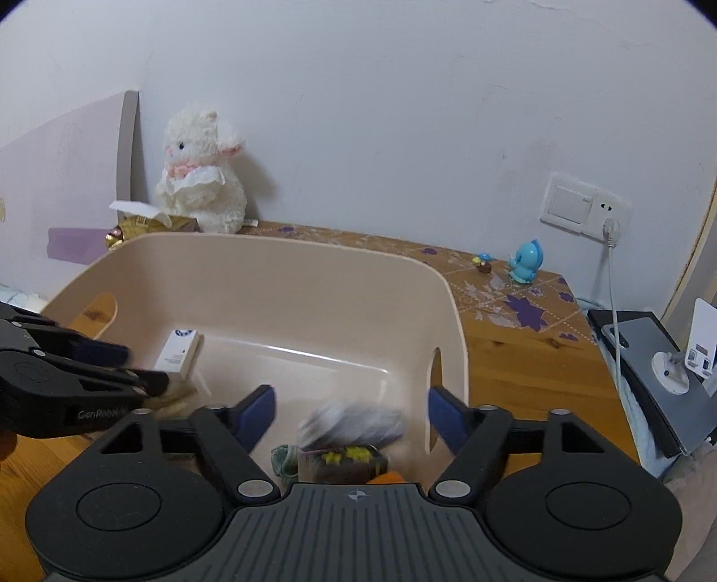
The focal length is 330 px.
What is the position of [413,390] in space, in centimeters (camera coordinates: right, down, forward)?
(4.5, 6.2, 26.7)

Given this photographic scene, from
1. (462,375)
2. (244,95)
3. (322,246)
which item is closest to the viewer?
(462,375)

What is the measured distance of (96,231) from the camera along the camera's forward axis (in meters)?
0.541

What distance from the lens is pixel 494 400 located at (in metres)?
0.293

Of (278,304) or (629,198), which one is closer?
(278,304)

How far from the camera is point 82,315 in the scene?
337 millimetres

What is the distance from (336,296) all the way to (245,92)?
1.398 feet

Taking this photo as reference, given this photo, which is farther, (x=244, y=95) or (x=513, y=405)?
(x=244, y=95)

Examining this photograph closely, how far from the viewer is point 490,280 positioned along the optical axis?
0.475m

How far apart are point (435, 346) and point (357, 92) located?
41.3 centimetres

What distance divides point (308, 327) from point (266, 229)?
0.317 m

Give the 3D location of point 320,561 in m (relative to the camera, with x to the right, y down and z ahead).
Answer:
(-0.006, 0.037, 0.040)

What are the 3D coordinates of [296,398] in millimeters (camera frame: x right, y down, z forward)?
(-52, 72, 277)

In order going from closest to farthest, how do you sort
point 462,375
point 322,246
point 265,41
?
point 462,375, point 322,246, point 265,41

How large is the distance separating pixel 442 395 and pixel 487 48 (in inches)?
19.61

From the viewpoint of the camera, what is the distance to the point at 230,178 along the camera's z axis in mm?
478

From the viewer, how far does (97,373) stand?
0.420 ft

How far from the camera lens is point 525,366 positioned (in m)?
0.333

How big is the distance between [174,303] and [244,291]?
8.8 cm

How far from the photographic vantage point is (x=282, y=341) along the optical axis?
31.6cm

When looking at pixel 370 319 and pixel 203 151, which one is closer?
pixel 370 319

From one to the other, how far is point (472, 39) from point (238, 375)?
0.533m

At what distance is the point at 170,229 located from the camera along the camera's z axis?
40.1 centimetres
